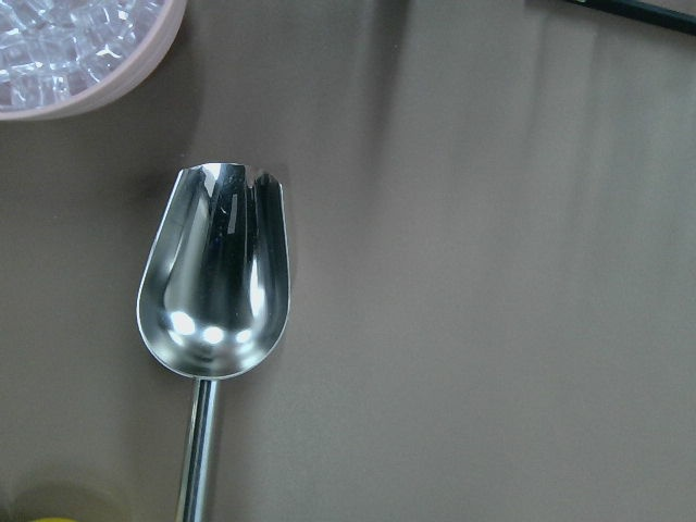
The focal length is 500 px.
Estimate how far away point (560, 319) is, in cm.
38.4
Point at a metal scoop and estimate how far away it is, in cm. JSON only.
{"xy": [218, 288], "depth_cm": 33.4}
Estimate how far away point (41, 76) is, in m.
0.284
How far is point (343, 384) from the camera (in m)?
0.376
